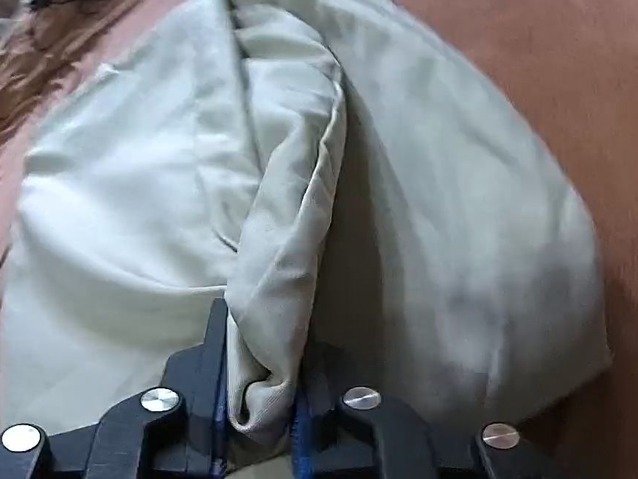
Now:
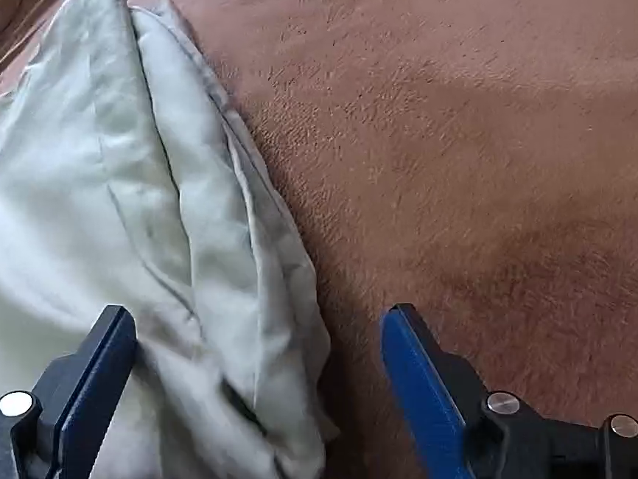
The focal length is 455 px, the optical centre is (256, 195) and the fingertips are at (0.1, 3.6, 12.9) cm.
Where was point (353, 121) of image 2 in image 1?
[599, 99]
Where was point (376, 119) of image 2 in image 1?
[622, 99]
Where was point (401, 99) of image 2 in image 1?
out of view
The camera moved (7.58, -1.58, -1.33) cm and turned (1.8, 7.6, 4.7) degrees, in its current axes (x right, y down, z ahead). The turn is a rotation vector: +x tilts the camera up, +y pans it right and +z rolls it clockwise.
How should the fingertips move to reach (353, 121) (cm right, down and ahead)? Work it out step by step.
Same point in image 1: (599, 99)
Lens distortion: too large to triangulate
Depth by eye ≈ 17.0 cm
Right of the camera = (x - centre x) · depth / focal length = (353 - 256) · 17.0 / 455 = 3.6 cm
Down from the camera = (y - centre y) · depth / focal length = (121 - 195) · 17.0 / 455 = -2.8 cm
From the fingertips = (right, down, depth) - fingertips = (3.6, -2.8, 17.0) - (0.1, 3.6, 12.9) = (3.5, -6.4, 4.1) cm
Between the fingers? no
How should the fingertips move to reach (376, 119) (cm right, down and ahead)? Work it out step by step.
Same point in image 1: (622, 99)
Lens distortion: too large to triangulate
Depth by eye ≈ 16.4 cm
Right of the camera ≈ 4.5 cm
Down from the camera ≈ -2.9 cm
From the fingertips = (right, down, depth) - fingertips = (4.5, -2.9, 16.4) - (0.1, 3.6, 12.9) = (4.4, -6.5, 3.5) cm
Between the fingers? no
